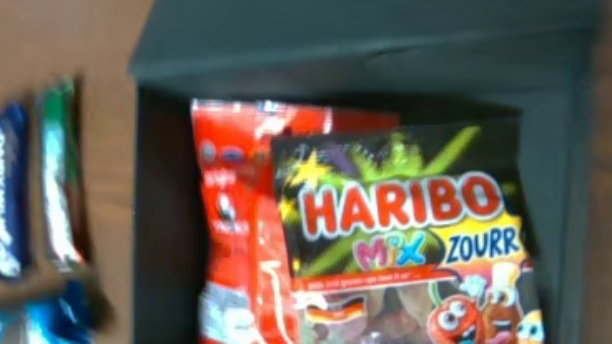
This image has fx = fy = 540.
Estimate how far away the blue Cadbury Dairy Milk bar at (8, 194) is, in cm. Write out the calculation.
Real span ≈ 13.4 cm
Opposite edges: (6, 105), (10, 280)
Span in pixels = √((10 − 6)² + (280 − 105)²) = 175 px
Distance = focal length × real span ÷ span in pixels = 540 × 13.4 ÷ 175 = 41.3 cm
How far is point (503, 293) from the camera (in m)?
0.244
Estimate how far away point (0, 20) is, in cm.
43.5
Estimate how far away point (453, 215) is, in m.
0.248
